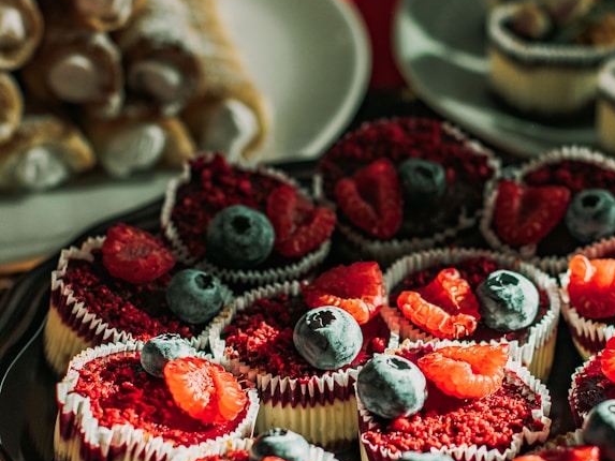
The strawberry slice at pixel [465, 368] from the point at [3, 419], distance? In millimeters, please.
134 mm
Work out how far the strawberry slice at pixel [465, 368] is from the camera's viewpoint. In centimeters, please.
54.8 cm
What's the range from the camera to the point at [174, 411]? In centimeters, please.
54.4 cm
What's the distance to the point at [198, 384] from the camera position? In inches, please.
21.4 in
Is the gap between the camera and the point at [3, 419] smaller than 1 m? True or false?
true
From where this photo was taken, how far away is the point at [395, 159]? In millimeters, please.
659 mm
